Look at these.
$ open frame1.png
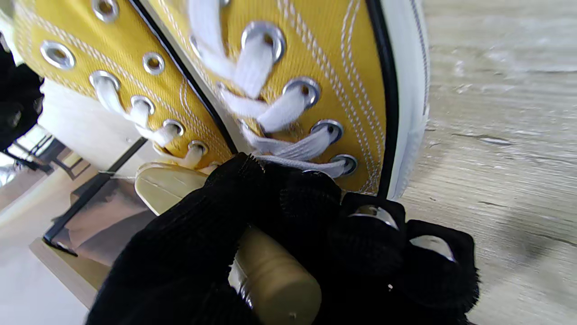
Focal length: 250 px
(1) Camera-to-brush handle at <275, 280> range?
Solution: 0.069 m
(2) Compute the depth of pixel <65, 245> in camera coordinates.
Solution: 0.254 m
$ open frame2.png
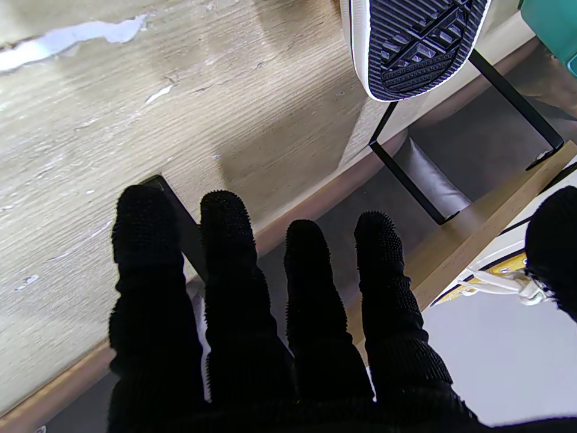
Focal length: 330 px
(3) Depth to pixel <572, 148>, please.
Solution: 0.257 m
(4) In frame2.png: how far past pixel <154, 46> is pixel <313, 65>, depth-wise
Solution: 0.080 m
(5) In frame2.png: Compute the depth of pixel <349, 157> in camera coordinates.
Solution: 0.450 m
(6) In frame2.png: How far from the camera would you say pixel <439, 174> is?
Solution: 0.512 m
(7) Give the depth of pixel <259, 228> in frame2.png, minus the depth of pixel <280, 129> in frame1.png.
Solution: 0.362 m
